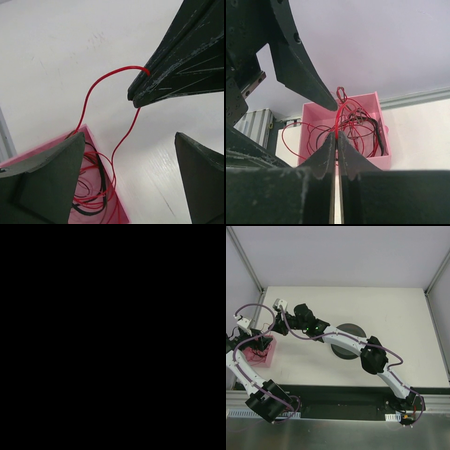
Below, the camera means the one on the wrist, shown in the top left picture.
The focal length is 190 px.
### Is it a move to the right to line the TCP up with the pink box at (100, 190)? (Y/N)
N

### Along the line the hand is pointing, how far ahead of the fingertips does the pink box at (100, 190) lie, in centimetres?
2.5 centimetres forward.

